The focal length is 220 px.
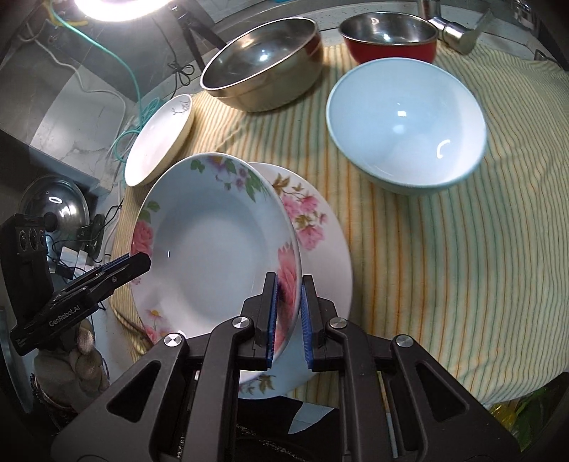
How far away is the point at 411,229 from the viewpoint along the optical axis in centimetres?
14.2

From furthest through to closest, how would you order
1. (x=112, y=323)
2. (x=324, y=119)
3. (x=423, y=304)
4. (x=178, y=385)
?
(x=112, y=323)
(x=324, y=119)
(x=423, y=304)
(x=178, y=385)

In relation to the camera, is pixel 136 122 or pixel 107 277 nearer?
pixel 107 277

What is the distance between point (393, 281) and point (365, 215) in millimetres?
54

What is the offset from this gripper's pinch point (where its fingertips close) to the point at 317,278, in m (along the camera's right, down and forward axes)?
(0.019, -0.002, 0.008)

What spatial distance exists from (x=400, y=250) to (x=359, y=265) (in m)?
0.033

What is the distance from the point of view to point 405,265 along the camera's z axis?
138mm

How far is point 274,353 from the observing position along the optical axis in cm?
10.8

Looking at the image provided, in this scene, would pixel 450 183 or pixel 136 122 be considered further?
pixel 136 122

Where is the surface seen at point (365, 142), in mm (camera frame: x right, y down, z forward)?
(58, -60, 144)

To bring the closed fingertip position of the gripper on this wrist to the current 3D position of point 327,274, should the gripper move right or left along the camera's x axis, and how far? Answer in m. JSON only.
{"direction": "right", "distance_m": 0.025}

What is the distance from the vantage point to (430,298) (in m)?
0.124

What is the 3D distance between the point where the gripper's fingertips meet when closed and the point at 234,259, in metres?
0.054

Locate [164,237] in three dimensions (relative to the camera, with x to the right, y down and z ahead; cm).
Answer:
(-11.6, 1.2, 18.8)

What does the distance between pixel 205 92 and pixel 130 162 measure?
189mm

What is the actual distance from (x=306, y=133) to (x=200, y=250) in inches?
5.79

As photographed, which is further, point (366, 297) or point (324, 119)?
point (324, 119)

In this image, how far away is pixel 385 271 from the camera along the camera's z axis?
143 mm

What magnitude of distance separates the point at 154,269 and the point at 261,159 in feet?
0.507

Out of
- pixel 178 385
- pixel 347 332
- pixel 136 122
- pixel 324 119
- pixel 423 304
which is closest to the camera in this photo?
pixel 178 385

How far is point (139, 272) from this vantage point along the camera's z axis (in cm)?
15.7

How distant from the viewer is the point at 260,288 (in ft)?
0.481

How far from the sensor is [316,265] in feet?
0.461

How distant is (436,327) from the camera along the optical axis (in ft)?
0.380

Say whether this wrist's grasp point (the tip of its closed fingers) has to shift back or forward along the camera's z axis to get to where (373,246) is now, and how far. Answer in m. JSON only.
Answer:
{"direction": "forward", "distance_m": 0.022}

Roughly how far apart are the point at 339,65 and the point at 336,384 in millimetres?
335

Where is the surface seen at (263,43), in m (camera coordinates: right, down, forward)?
(-0.029, -0.233, 0.210)
